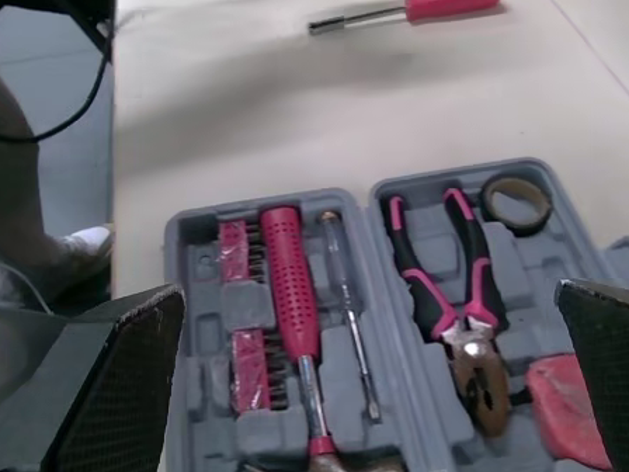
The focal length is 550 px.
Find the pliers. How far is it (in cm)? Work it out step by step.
Position in the image: (476, 361)
Edges: (415, 323), (502, 299)
Span in pixels = sqrt((502 - 415)^2 + (323 - 299)^2) = 90 px
Physical span ≈ 5.0 cm
Depth = focal length * physical span / span in pixels = 550 * 5.0 / 90 = 30.6 cm
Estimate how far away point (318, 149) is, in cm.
39.7
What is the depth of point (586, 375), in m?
0.095
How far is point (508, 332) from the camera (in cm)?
29.8
